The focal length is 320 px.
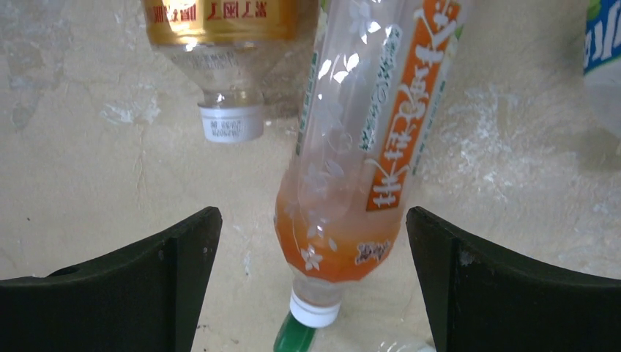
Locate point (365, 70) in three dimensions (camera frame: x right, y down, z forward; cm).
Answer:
(1.8, -4.0, 11.4)

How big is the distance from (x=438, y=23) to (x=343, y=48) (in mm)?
34

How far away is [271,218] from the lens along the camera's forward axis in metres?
0.213

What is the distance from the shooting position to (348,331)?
0.778 feet

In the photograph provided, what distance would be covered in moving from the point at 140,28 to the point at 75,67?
5.6cm

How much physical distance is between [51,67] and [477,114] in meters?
0.263

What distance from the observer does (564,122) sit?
6.42 inches

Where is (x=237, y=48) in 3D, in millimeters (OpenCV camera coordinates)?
(-31, -52, 124)

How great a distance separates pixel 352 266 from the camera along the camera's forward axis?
14.3 centimetres

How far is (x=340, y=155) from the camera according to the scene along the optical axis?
0.413ft

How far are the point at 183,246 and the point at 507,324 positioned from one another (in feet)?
0.321

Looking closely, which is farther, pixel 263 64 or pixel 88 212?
pixel 88 212

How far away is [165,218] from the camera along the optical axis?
0.229 m

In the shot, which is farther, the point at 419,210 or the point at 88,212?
the point at 88,212

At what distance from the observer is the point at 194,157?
0.207m

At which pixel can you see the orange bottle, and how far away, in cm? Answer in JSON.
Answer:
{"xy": [366, 132], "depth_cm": 12.1}

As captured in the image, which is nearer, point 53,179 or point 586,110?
point 586,110

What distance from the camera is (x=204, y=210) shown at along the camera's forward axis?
0.451 feet
